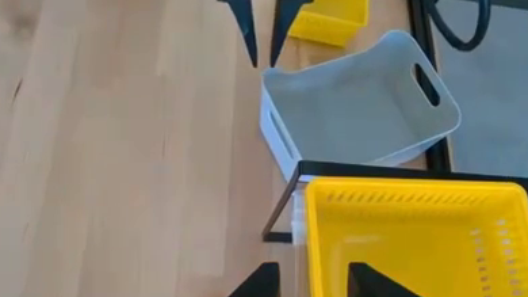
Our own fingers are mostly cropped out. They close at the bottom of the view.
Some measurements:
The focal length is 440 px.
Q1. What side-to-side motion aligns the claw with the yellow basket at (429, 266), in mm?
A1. It comes to 101 millimetres to the right.

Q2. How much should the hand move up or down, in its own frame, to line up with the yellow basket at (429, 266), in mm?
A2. It's 95 millimetres down.

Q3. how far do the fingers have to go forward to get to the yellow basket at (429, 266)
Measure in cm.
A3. Around 19.2 centimetres to go.

